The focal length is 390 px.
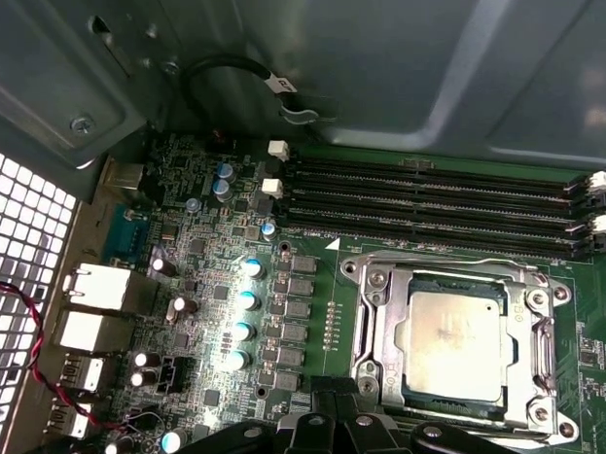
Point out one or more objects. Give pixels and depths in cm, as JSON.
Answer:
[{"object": "cpu cover", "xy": [382, 328], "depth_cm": 16.6}]

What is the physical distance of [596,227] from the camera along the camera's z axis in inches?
6.44

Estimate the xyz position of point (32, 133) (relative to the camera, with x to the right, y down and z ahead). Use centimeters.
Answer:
(-9.0, -3.1, 12.7)

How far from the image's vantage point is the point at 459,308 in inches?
6.47

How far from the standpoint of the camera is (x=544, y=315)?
0.164 m

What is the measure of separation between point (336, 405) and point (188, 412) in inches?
3.01

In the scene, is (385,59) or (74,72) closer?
(74,72)

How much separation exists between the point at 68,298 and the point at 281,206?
9.7cm

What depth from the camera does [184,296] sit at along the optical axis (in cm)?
18.2

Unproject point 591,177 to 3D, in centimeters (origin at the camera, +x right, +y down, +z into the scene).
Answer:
(12.9, -2.2, 17.0)

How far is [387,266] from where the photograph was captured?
0.576ft

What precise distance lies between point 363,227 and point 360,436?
0.101 m

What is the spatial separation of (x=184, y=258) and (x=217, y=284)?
0.022 meters

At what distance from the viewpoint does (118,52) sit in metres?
0.130

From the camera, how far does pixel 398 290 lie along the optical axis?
0.169 m

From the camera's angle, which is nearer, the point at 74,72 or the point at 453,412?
the point at 74,72

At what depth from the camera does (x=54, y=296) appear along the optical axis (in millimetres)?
151

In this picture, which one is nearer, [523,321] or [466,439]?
[466,439]
